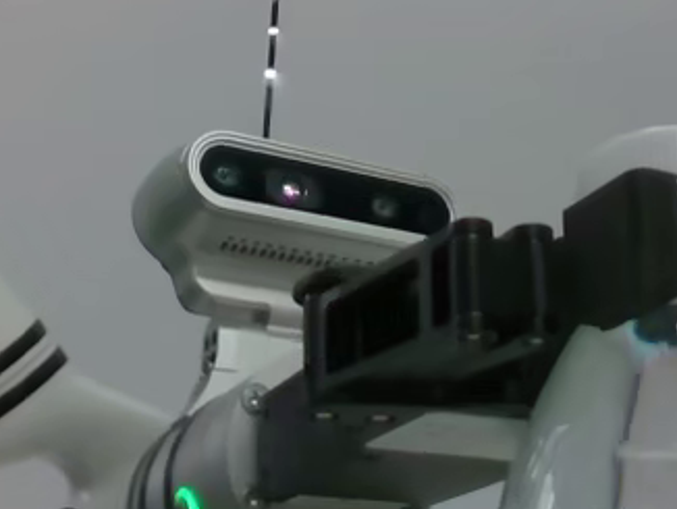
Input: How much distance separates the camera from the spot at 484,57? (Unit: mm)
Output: It's roughly 818mm from the lens.
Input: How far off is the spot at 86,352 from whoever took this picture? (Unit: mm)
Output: The depth is 788mm.
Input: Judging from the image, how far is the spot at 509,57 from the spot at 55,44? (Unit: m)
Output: roughly 0.289m
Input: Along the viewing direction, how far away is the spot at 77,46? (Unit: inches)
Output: The depth is 31.3in.
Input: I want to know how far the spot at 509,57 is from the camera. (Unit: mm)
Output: The camera is 819mm from the spot at 509,57.
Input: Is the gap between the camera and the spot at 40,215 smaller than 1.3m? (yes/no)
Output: yes
